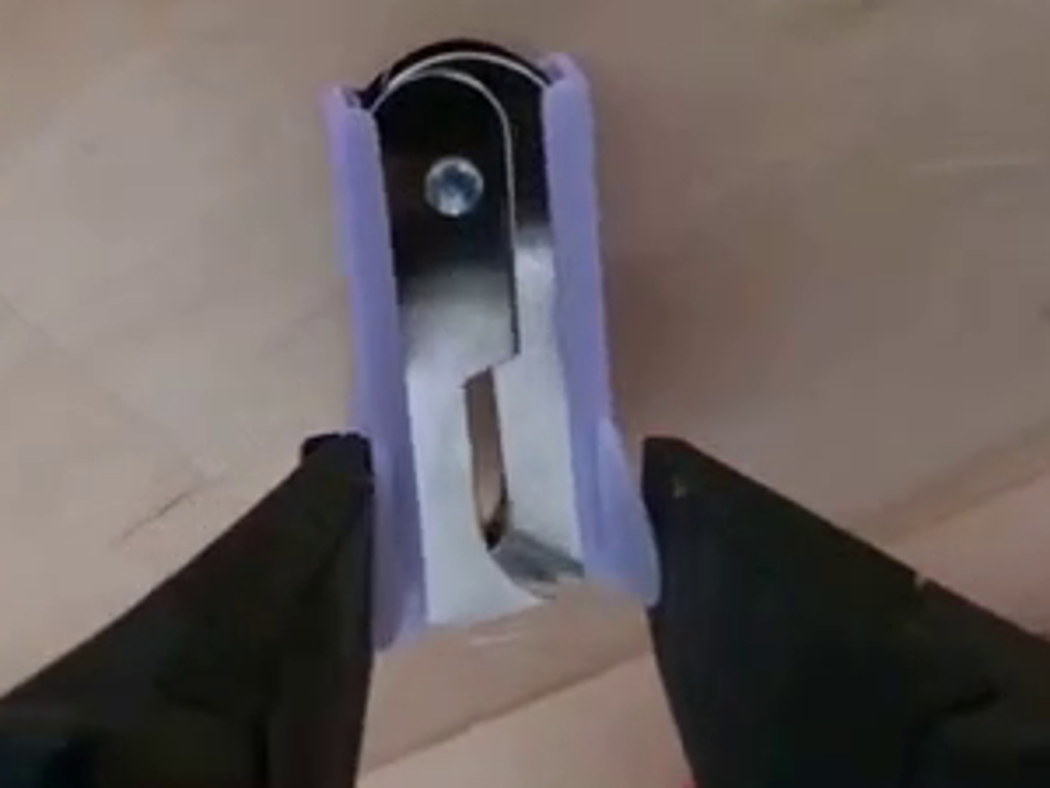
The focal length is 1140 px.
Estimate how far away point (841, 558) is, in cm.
7.8
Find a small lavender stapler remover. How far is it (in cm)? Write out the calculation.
Pixel: (474, 292)
Endpoints: (438, 45), (519, 610)
Apparent size = sqrt((519 - 438)^2 + (610 - 45)^2) = 571 px
Real size: about 5.5 cm
Distance from the camera = focal length * real size / apparent size = 1140 * 5.5 / 571 = 11.0 cm
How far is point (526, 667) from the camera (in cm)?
14.9
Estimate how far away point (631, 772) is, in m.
0.157
